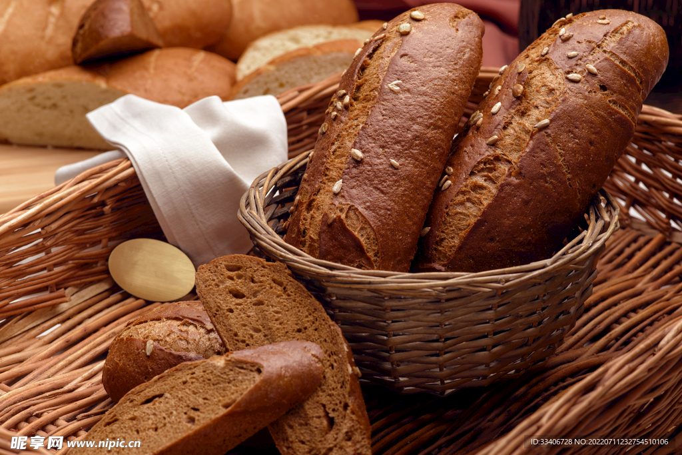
true width of the dark rye bread loaf at (542, 143)	8.8 centimeters
true length of the round wooden disc	6.4 centimeters
range to the wicker basket at (435, 304)	41.8 centimeters
front-most of the white cloth napkin at (194, 162), the dark rye bread loaf at (542, 143)	The dark rye bread loaf
